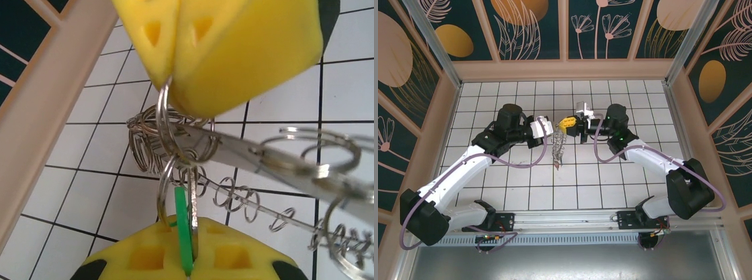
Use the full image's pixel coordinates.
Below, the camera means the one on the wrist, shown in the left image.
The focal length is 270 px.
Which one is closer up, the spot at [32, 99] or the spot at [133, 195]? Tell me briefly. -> The spot at [133, 195] is in front.
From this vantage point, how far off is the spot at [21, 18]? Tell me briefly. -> Maybe 52.8cm.
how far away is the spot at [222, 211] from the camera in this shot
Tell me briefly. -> 34.2cm or so.
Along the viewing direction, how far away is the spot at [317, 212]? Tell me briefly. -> Its depth is about 29.6cm.
